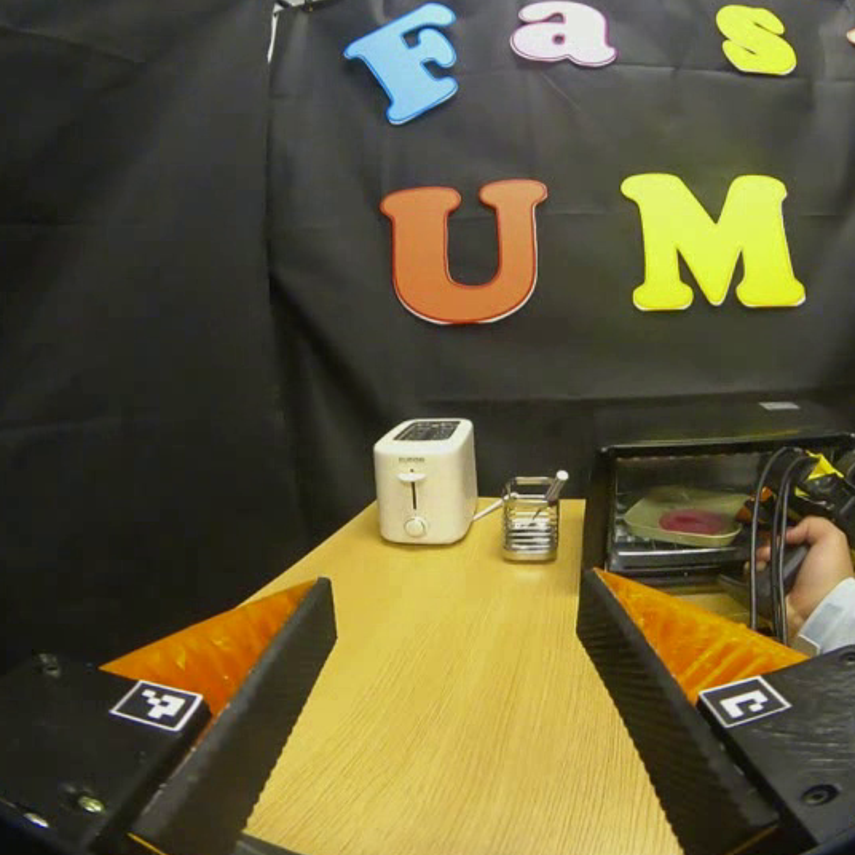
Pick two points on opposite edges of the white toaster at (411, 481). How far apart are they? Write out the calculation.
Real size ~ 12.6 cm
Edges: (376, 483), (475, 478)
Size in pixels = sqrt((475 - 376)**2 + (483 - 478)**2) = 99 px
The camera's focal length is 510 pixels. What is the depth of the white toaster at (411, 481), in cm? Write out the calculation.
Distance from the camera = focal length * real size / size in pixels = 510 * 12.6 / 99 = 64.9 cm
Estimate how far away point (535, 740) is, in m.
0.270
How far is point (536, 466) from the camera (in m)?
0.874
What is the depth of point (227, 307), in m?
0.810
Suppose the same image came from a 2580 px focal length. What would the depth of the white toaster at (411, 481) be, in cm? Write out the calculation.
Distance from the camera = focal length * real size / size in pixels = 2580 * 12.6 / 99 = 328.4 cm
